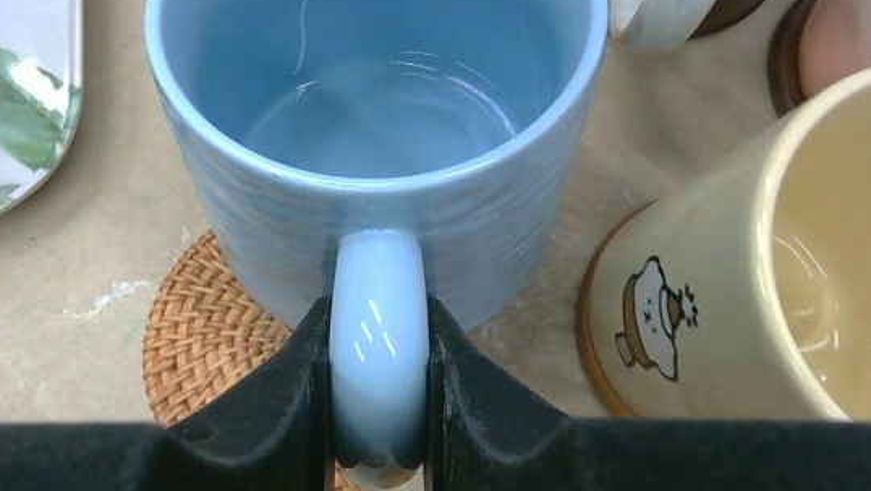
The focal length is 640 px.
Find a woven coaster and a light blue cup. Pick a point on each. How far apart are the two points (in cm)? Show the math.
Woven coaster: pixel (209, 336), depth ≈ 20.5 cm
Light blue cup: pixel (379, 17), depth ≈ 17.6 cm
Difference in the image plane ≈ 10.8 cm
Depth difference = 20.5 − 17.6 = 2.9 cm
Distance = √(difference in the image plane² + depth difference²) = √(10.8² + 2.9²) = 11.2 cm
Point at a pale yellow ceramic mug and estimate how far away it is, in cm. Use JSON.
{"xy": [739, 298], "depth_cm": 11.6}
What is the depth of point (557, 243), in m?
0.21
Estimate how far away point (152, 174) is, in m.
0.22
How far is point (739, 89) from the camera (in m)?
0.23
